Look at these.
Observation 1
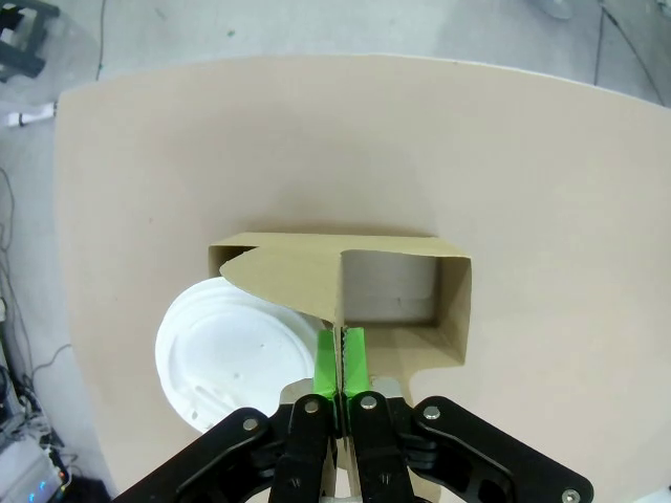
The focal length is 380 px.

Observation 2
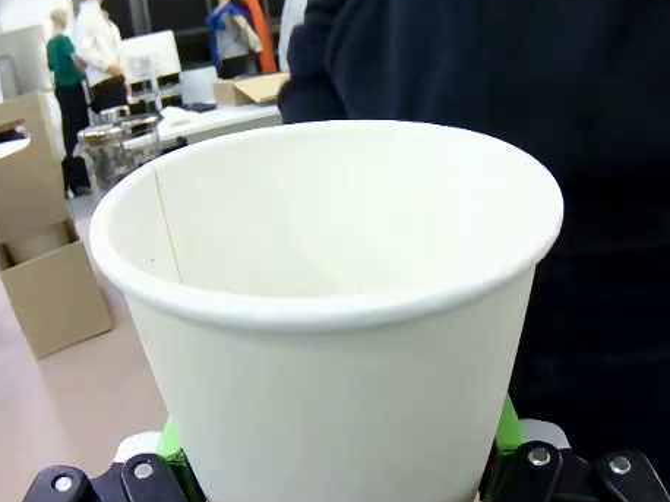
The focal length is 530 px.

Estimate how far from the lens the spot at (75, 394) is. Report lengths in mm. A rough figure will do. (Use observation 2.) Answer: 376mm
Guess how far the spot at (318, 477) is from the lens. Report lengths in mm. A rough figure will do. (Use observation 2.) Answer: 83mm
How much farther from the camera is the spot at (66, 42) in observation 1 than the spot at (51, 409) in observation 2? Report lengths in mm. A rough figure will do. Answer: 748mm
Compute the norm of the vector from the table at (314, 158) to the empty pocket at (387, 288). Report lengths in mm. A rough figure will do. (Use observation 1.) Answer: 133mm
